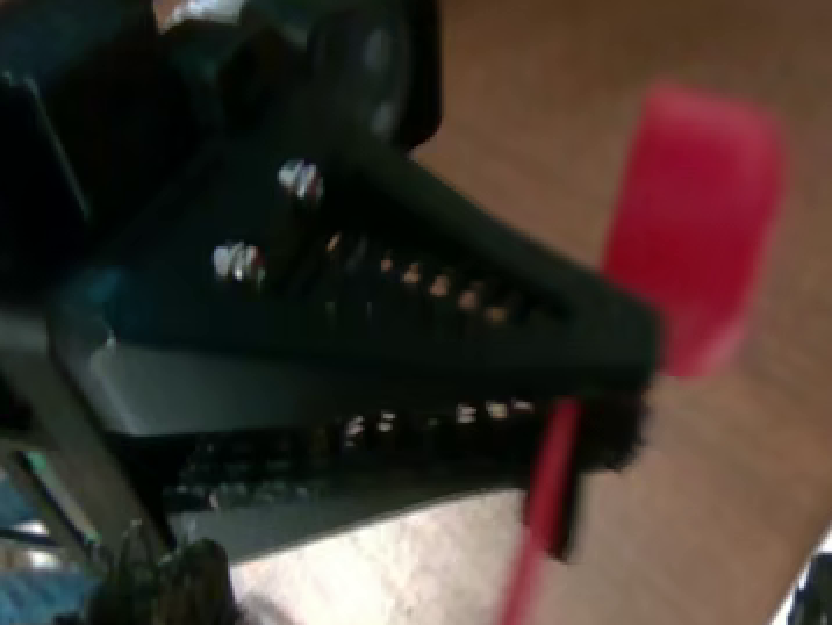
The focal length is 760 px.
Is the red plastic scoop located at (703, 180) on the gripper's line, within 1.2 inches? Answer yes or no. no
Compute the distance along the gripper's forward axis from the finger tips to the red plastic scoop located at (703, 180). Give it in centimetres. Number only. 4.5
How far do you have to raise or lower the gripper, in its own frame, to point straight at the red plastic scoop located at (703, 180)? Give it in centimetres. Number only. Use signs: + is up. 4.0
